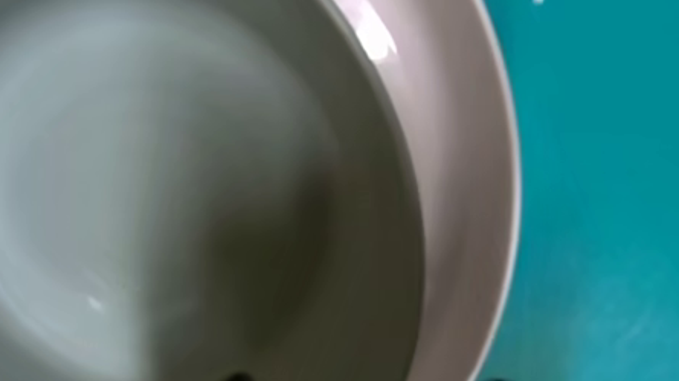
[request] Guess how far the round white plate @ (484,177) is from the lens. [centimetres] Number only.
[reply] 10.2
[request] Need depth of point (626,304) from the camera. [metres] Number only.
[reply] 0.123
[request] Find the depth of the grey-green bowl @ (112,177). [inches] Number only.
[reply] 4.7
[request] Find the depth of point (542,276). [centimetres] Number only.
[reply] 12.4
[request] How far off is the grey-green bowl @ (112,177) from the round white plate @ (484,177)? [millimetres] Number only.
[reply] 86
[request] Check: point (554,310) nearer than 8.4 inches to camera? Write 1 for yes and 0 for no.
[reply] 1
